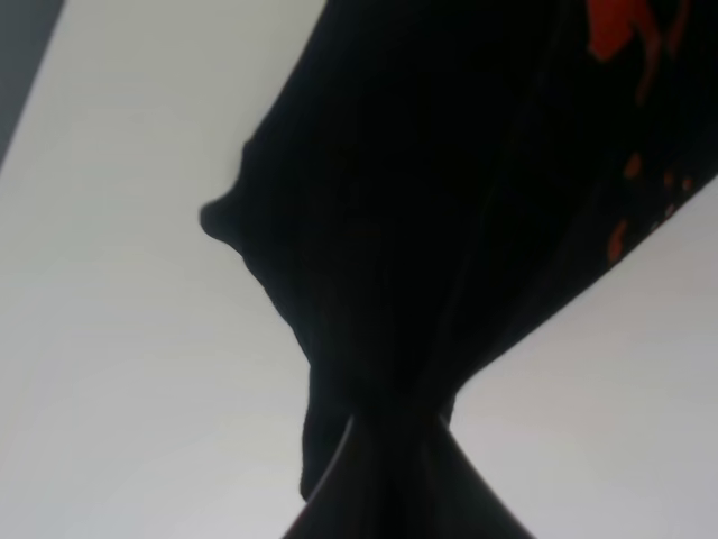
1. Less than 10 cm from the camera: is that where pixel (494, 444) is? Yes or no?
No
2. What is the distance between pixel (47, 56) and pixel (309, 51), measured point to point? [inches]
Roughly 7 in in a straight line.
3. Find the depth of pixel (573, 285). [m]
Roughly 0.34 m from the viewpoint.
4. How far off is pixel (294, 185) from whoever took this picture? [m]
0.35 m, roughly.
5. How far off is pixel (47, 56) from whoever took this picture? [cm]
40 cm or so.
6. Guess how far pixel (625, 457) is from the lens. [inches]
About 13 in.
